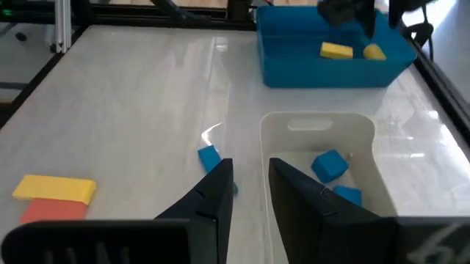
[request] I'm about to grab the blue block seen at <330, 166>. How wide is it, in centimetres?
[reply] 3.7 centimetres
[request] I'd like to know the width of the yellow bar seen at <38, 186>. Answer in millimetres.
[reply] 28 millimetres
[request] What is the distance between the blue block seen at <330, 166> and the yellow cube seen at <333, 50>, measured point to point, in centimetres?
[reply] 28.1 centimetres
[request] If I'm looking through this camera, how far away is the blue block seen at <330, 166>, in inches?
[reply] 11.5 inches
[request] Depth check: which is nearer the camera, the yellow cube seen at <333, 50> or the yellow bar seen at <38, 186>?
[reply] the yellow bar
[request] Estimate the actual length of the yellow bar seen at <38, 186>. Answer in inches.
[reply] 3.6 inches
